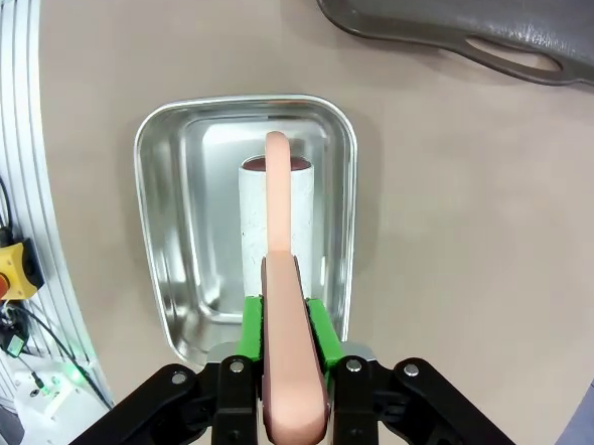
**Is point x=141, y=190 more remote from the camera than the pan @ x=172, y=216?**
no

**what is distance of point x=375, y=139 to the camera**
It's 24.5 cm away.

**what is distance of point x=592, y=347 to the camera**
About 30.5 cm from the camera.

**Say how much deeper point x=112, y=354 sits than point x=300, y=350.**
20.4 cm, approximately.

